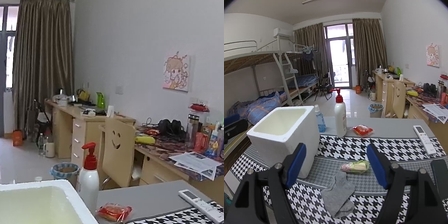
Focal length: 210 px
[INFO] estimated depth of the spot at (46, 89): 376 centimetres
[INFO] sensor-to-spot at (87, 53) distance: 336 centimetres
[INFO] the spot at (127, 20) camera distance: 234 centimetres
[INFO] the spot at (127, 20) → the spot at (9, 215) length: 246 centimetres
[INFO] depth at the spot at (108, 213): 46 centimetres
